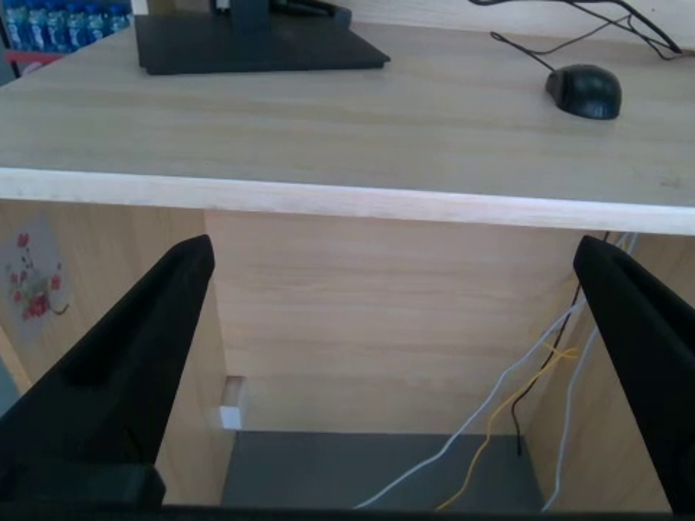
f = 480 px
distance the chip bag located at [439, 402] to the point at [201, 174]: chip bag not found
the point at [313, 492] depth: 39.1in
